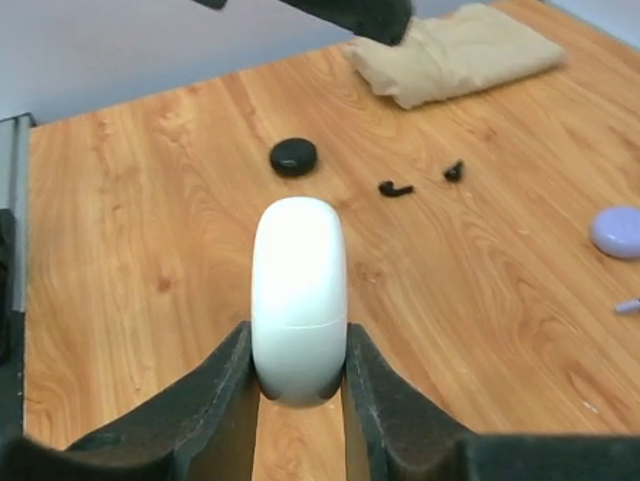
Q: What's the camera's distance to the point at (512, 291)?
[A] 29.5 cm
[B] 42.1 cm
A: [B]
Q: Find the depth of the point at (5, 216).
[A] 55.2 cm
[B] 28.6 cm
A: [A]
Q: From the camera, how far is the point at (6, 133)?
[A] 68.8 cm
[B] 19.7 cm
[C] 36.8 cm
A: [A]
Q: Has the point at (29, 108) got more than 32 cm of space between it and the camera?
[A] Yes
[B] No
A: [A]
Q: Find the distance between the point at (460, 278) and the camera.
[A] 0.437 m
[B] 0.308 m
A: [A]
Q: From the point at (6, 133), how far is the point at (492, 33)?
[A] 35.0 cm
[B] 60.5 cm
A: [B]
